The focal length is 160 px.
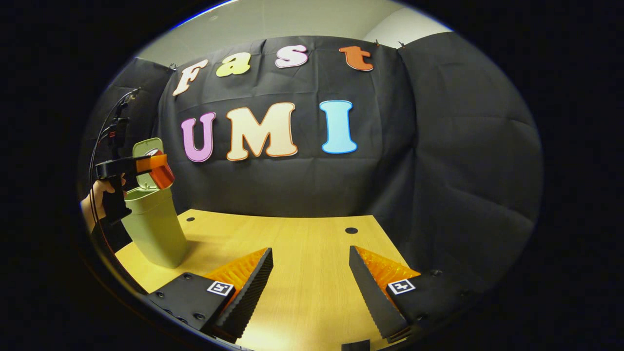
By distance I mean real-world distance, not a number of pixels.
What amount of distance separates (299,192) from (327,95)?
22.18 inches

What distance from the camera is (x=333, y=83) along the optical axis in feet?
2.120

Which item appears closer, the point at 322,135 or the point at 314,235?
the point at 314,235

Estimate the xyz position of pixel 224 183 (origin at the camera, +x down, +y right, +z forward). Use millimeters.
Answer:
(19, -464, 735)

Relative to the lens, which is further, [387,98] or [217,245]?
[387,98]

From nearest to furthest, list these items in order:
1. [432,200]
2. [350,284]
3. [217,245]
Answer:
[350,284]
[217,245]
[432,200]

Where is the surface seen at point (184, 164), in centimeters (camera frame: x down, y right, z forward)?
(-11.0, -77.4, 70.2)

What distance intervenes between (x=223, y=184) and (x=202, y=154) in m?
0.230

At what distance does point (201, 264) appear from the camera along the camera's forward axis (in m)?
0.347

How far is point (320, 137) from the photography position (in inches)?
27.20

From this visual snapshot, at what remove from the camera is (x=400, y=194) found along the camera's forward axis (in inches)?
28.61

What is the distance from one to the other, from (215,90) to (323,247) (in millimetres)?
1068

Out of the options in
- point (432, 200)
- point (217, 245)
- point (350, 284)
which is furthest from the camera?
point (432, 200)

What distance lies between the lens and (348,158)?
27.57 inches

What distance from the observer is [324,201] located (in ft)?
2.466

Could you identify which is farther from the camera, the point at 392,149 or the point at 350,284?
the point at 392,149

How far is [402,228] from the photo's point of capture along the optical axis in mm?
771

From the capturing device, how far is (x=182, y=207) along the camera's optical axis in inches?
30.15

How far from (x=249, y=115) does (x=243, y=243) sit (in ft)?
2.210

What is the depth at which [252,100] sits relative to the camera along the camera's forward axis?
26.05 inches

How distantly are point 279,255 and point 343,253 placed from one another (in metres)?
0.222

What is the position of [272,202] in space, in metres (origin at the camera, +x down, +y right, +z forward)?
(0.127, -0.198, 0.757)

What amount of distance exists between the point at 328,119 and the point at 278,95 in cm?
29.6
